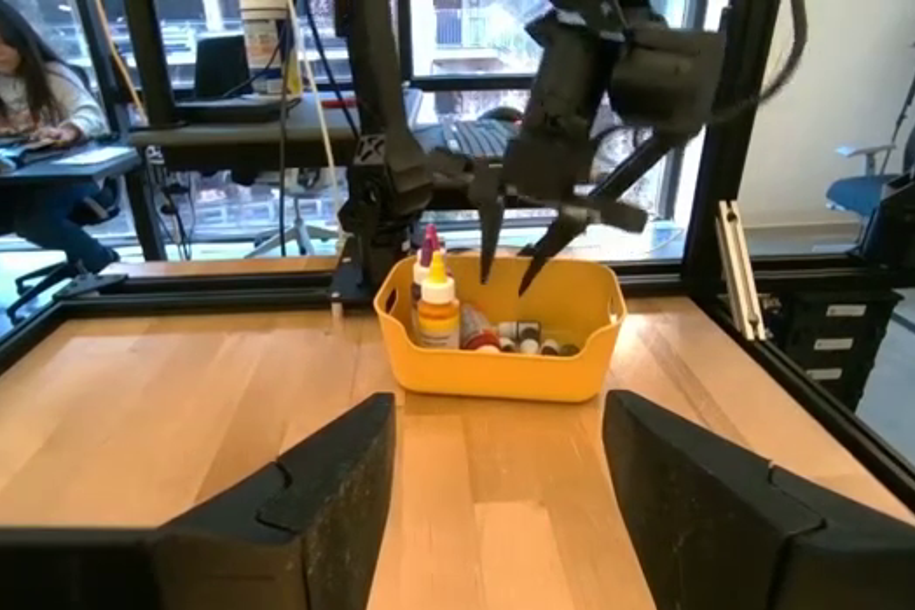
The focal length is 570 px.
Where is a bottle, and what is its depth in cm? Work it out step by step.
Pixel: (439, 306)
Edges: (439, 252), (439, 348)
Size in the image = 348 - 252 = 96 px
Real size ~ 8.0 cm
Depth = focal length * real size / size in the image = 570 * 8.0 / 96 = 47.5 cm
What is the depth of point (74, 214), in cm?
194.4
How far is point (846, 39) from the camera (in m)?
2.73
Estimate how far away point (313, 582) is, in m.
0.06
